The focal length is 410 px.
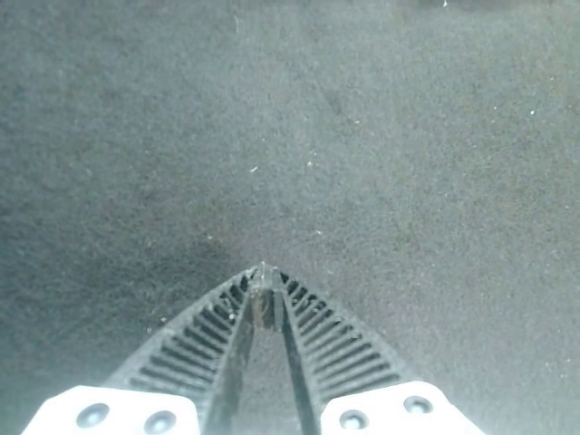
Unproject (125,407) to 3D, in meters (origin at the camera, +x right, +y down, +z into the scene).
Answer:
(-0.031, 0.033, 0.072)

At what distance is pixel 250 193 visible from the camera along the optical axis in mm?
162

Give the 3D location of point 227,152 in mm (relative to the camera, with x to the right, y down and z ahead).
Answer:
(-29, -26, 162)

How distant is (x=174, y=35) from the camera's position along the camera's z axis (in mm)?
165

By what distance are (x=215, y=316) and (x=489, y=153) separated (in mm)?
154

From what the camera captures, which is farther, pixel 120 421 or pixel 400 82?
pixel 400 82

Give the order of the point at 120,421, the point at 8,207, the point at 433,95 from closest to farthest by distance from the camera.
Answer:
the point at 120,421 < the point at 8,207 < the point at 433,95

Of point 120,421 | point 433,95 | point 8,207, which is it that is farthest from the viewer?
point 433,95

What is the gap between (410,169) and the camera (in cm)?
18.2

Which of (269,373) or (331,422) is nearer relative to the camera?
(331,422)

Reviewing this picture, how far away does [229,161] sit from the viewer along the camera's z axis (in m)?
0.162

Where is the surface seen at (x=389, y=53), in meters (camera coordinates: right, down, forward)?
(0.041, -0.076, 0.189)

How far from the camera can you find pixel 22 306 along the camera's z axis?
5.31 inches

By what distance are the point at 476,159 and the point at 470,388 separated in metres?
0.101

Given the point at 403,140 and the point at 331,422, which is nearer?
the point at 331,422

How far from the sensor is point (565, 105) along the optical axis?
0.694 feet

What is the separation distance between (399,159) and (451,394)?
10.1 centimetres

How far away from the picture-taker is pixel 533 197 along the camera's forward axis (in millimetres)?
197

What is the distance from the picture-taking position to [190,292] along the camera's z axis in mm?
150

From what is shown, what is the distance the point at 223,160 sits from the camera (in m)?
0.162

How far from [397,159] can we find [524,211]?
6.8 centimetres

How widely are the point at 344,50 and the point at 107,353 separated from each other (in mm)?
154
